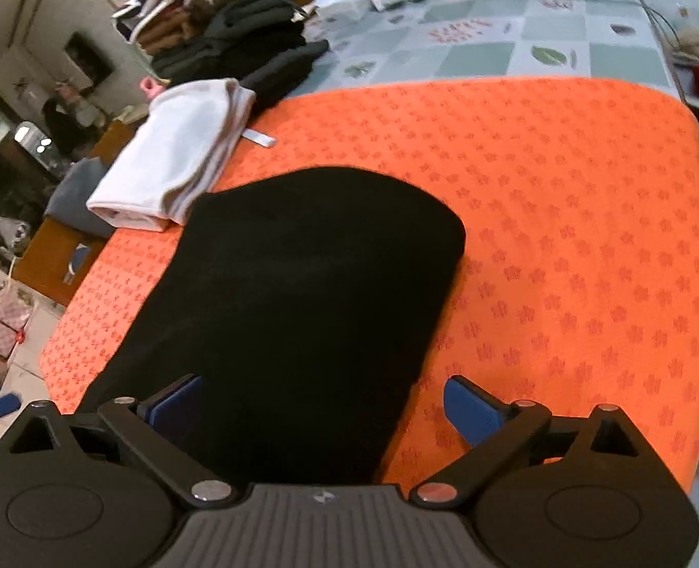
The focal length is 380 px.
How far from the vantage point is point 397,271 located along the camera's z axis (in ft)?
0.680

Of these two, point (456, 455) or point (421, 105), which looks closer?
point (456, 455)

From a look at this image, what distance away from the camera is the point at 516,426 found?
80 millimetres

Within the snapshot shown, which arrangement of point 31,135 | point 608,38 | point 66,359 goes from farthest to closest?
point 31,135
point 66,359
point 608,38

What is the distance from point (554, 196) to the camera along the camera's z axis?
26.3 centimetres

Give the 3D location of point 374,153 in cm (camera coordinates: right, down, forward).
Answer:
(2.7, -13.5, 38.3)

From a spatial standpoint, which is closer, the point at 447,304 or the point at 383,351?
the point at 383,351

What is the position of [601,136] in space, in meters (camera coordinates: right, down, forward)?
(0.224, -0.129, 0.269)

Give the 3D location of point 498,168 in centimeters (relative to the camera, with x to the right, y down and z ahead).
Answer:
(12.7, -9.8, 30.1)

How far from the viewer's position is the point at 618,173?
24.5cm

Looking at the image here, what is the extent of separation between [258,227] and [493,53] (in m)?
0.397

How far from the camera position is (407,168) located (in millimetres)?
349

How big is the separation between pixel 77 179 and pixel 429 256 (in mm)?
749

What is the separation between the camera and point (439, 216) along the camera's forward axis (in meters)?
0.220

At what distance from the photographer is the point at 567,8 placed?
1.356 feet

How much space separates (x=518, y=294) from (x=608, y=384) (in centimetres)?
8.5

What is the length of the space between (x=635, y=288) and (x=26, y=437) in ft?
0.971

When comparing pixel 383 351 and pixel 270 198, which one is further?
pixel 270 198

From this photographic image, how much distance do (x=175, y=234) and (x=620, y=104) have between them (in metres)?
0.548

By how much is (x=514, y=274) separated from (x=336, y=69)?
1.593 feet

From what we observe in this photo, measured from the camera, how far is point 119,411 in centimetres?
7.8

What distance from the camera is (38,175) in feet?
12.087

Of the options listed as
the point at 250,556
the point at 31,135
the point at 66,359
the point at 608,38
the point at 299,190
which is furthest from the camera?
the point at 31,135
